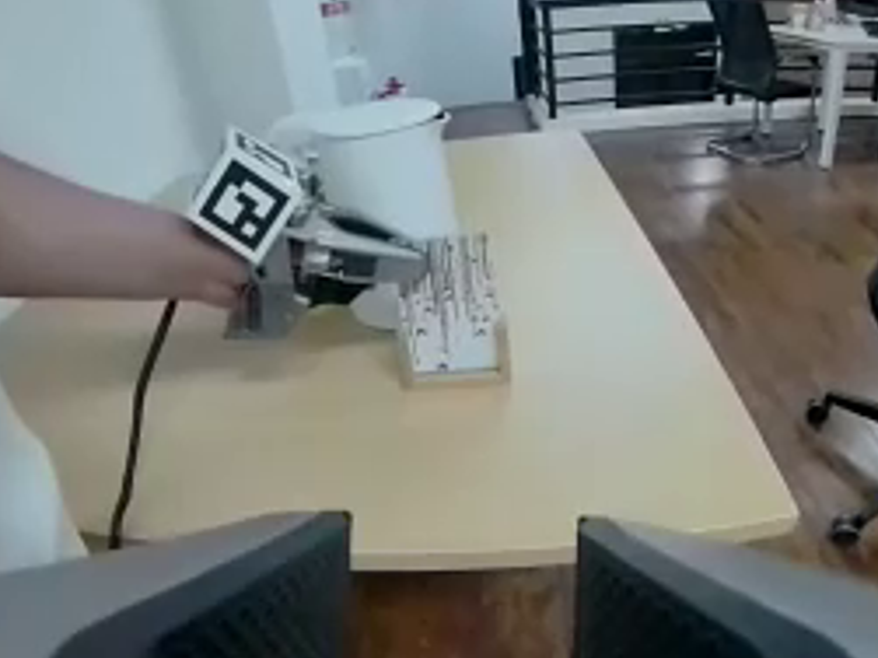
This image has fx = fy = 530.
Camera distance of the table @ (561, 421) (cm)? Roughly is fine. Around 42 cm
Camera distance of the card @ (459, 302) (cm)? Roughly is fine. Around 46 cm
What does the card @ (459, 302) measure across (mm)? Around 86 mm
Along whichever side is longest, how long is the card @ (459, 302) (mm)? Around 129 mm
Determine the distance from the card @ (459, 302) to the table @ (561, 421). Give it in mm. Around 133 mm
